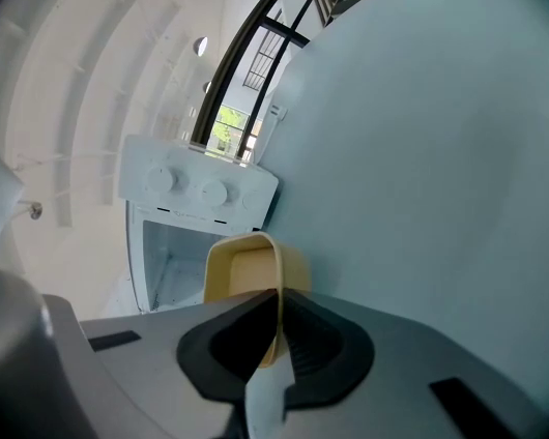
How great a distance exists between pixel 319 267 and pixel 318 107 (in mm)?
253

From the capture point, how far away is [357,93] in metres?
0.15

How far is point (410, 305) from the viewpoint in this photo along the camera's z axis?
75mm

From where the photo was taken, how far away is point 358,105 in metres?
0.15

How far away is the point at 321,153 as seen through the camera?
0.648ft

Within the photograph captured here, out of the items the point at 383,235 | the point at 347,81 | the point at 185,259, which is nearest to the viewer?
the point at 383,235

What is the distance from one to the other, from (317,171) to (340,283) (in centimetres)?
14.1

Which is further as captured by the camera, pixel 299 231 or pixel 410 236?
pixel 299 231

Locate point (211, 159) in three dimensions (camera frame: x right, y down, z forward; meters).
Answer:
(-0.089, -0.084, 0.205)

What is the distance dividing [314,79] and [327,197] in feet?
0.93

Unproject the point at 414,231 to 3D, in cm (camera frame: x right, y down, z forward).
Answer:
(9.6, 0.9, 8.5)

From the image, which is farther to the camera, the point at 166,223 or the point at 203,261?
the point at 203,261

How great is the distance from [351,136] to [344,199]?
0.248 ft

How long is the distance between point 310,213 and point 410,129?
0.462 feet

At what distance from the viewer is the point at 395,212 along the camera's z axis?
101 mm

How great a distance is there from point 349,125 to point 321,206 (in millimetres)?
105

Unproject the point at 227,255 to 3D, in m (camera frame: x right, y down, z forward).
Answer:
(-0.070, 0.053, 0.224)

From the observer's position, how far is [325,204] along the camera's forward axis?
0.17 metres

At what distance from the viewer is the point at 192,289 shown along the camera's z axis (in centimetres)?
47.5

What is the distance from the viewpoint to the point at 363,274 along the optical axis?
0.12 metres

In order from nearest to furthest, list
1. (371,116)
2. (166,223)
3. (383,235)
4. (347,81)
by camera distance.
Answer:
1. (383,235)
2. (371,116)
3. (347,81)
4. (166,223)

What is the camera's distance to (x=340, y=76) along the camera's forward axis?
18.1 centimetres

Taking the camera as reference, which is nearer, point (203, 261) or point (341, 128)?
point (341, 128)
